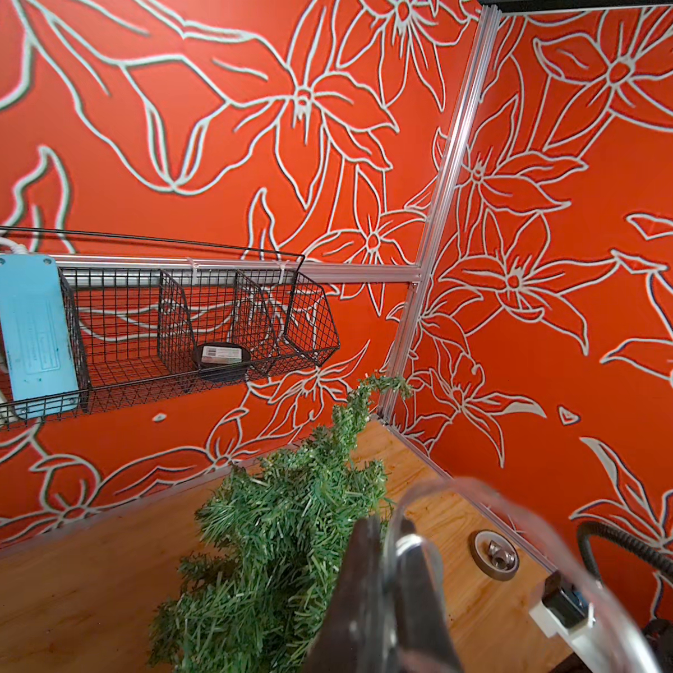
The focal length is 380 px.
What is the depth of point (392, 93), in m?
0.712
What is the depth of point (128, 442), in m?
0.619
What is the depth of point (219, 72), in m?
0.503
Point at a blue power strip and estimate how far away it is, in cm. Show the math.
Pixel: (23, 274)
Edge pixels: (22, 254), (49, 414)
Size in the image = sqrt((49 - 22)^2 + (414 - 254)^2) = 162 px
Physical size: about 16.0 cm
Depth = focal length * physical size / size in the image = 380 * 16.0 / 162 = 37.5 cm
